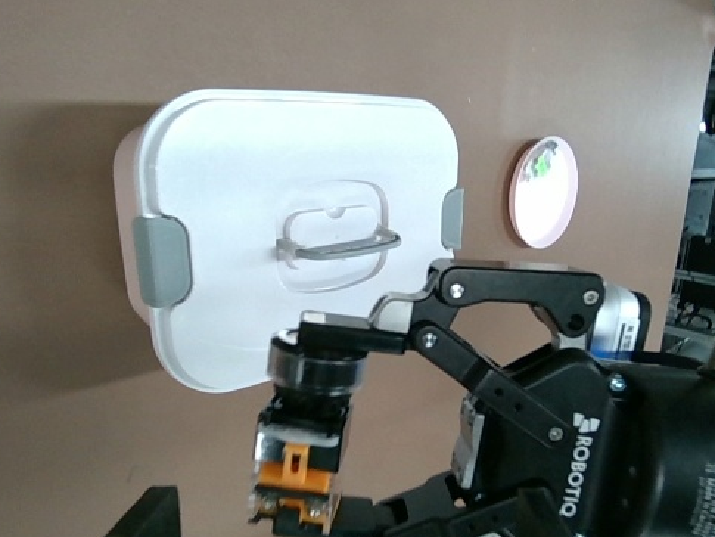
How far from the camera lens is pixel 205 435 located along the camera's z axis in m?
0.638

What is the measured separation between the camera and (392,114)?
0.524 meters

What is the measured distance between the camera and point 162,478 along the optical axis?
61.4cm

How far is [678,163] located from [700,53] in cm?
23.6

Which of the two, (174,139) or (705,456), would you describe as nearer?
(705,456)

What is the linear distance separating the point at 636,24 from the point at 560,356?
3.552ft

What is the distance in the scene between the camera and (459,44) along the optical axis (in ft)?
2.548

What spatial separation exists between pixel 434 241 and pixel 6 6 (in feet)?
1.340

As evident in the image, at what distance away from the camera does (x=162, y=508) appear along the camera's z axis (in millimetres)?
138

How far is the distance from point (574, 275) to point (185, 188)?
30.3 cm

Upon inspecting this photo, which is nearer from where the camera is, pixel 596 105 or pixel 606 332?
pixel 606 332

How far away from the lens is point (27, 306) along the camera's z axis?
50.5cm

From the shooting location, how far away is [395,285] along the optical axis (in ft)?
1.861

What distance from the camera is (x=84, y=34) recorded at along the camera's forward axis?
19.66 inches

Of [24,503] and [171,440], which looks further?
[171,440]

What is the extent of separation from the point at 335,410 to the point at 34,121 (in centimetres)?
43.0

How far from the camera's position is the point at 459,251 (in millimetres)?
856

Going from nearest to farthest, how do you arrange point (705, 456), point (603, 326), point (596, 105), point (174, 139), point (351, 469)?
point (705, 456)
point (603, 326)
point (174, 139)
point (351, 469)
point (596, 105)

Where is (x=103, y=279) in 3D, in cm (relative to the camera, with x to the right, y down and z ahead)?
(-23.6, 1.1, 54.2)

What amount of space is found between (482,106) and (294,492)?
74.4 cm

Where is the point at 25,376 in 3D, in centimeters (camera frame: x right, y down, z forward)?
(-29.5, 9.7, 51.3)

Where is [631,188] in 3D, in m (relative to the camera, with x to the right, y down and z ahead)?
(0.569, -0.167, 1.168)

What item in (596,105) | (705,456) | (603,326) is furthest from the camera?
(596,105)
